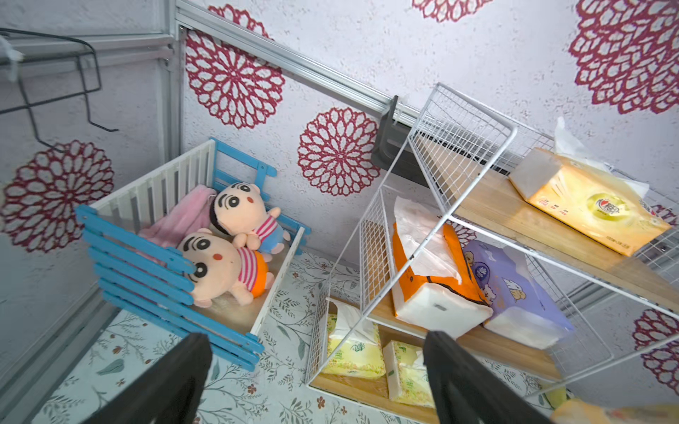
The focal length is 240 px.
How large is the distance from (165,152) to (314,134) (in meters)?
0.349

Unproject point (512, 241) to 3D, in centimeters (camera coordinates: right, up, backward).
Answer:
(17.6, -2.8, -22.0)

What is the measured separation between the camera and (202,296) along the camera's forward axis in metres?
0.376

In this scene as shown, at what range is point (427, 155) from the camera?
30.2cm

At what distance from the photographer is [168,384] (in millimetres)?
67

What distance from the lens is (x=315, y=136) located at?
549 millimetres

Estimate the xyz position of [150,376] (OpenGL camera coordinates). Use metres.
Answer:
(-0.049, -0.044, -0.067)

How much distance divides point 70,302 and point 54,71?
1.257 feet

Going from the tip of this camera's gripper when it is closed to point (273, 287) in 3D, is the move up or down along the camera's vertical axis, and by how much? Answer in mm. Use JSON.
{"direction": "down", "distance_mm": 89}

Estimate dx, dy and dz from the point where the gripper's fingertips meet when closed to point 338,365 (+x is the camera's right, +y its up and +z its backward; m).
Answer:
(0.029, -0.216, -0.340)

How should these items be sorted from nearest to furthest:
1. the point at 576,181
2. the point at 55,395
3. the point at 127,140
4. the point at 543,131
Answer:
1. the point at 576,181
2. the point at 55,395
3. the point at 127,140
4. the point at 543,131

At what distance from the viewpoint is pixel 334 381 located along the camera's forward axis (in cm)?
45.3

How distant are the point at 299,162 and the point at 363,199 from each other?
0.621ft

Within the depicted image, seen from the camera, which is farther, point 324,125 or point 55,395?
point 324,125

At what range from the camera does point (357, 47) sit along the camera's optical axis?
1.433ft

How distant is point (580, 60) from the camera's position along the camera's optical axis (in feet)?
1.345

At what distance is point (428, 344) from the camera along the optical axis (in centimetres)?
9.5

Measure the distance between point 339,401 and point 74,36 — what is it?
25.25 inches

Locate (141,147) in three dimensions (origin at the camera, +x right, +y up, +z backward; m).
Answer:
(-0.367, 0.119, -0.482)

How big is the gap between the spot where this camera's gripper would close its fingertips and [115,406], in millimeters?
63

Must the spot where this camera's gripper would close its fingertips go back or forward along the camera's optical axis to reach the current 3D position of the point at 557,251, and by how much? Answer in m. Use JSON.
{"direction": "forward", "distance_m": 0.121}

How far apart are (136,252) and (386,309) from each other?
35.9cm

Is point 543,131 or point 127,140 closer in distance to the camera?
point 127,140

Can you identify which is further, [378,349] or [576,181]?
[378,349]

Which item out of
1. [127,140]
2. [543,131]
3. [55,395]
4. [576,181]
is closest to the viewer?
[576,181]

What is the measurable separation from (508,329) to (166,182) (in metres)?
0.596

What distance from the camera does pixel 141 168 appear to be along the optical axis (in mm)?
507
